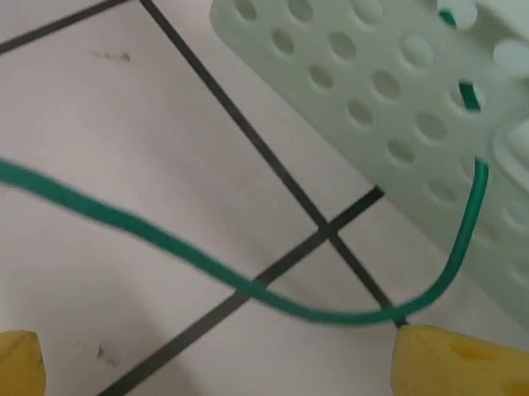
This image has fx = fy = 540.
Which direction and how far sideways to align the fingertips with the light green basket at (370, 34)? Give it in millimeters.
Around 36 millimeters to the right.
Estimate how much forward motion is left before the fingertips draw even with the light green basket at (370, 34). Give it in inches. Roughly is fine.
2 inches.
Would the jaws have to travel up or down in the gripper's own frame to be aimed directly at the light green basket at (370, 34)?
Move the gripper up.
